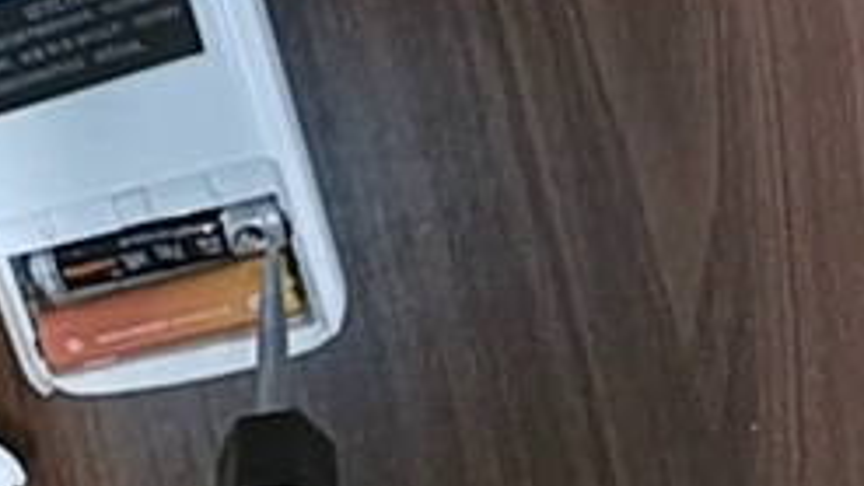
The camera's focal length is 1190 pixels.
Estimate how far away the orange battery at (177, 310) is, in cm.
18.9
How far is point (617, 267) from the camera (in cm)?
23.0
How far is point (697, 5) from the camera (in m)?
0.235
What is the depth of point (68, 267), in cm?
18.0
